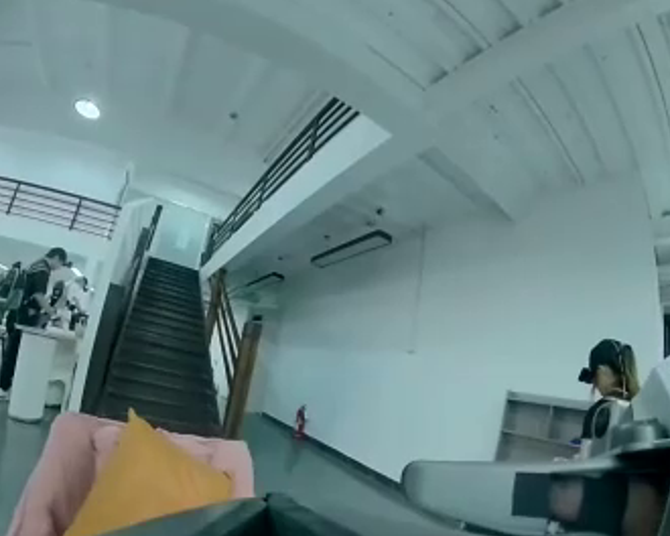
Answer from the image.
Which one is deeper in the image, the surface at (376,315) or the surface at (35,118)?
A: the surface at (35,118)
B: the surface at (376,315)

A

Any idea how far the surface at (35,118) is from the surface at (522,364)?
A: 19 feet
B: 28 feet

B

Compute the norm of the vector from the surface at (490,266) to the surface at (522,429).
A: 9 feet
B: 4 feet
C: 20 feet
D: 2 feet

B

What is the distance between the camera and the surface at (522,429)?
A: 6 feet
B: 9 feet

A

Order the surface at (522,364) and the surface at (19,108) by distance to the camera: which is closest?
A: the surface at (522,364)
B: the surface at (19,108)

A

